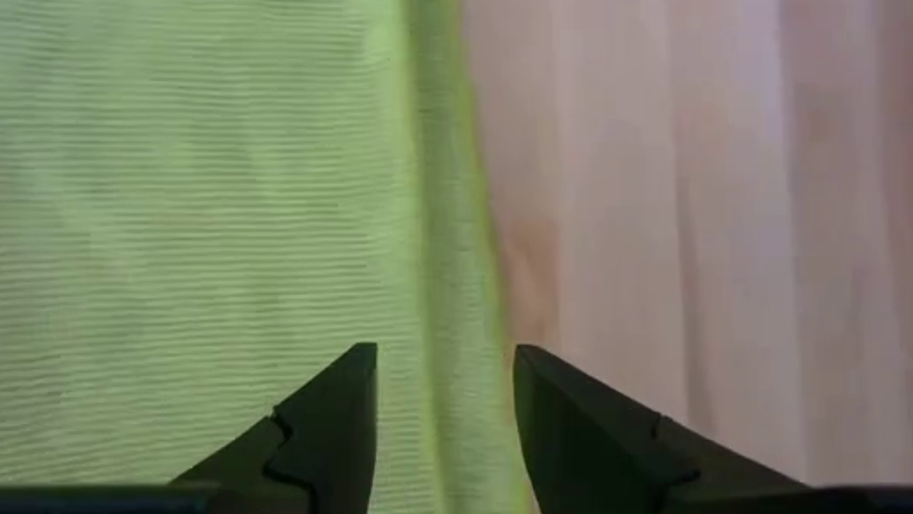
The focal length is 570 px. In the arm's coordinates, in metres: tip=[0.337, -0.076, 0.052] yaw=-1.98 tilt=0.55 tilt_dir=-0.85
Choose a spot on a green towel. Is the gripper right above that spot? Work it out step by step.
Green towel: at (156, 191)
Spot straight below the gripper: (389, 364)
Gap right in the image ≈ -0.060 m
Gap up in the image ≈ 0.043 m
Image right, in the arm's axes = (cos(yaw), sin(yaw)) = (cos(-1.98), sin(-1.98)) = (-0.398, -0.917)
Image up, in the arm's axes = (-sin(yaw), cos(yaw)) = (0.917, -0.398)
Move = gap right × image right + gap up × image up = -0.060 × (-0.398, -0.917) + 0.043 × (0.917, -0.398) = (0.063, 0.038) m
New position = tip + move = (0.337, -0.076) + (0.063, 0.038) = (0.400, -0.038) m
Distance to move = √(0.063² + 0.038²) = 0.074 m
Lined up (within 0.02 m)? 0.074 ≥ 0.02, so no
